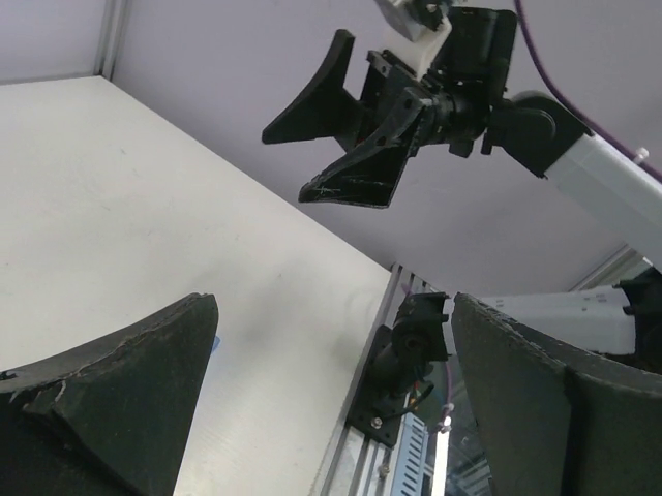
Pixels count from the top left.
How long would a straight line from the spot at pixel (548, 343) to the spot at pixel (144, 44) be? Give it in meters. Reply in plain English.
About 0.916 m, straight-line.

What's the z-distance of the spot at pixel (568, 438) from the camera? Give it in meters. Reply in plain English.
That's 0.073 m.

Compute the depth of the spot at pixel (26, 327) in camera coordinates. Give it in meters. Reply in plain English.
Its depth is about 0.393 m.

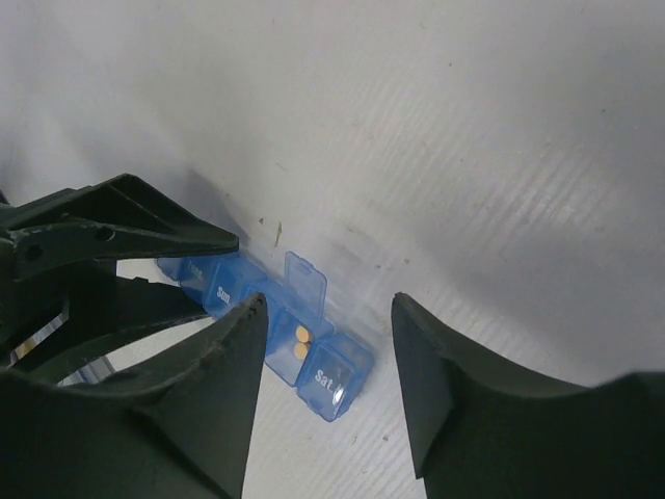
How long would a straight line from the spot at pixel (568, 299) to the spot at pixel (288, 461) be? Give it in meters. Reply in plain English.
About 0.199 m, straight-line.

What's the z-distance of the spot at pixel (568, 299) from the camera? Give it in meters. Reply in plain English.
That's 0.164 m.

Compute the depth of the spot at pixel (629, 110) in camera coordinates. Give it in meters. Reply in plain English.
Its depth is about 0.147 m.

